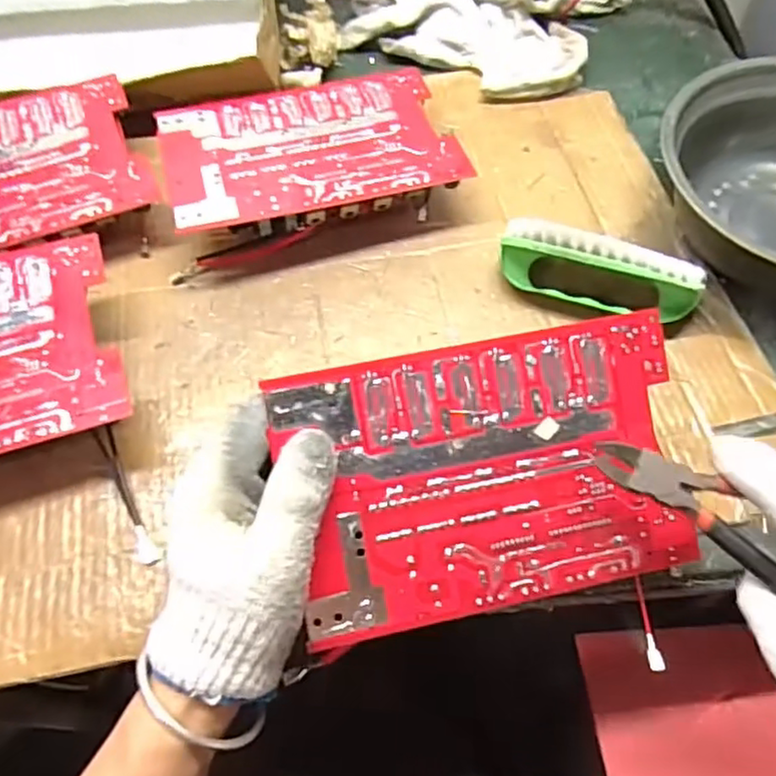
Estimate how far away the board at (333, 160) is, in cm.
46.2
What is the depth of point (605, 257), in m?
0.382
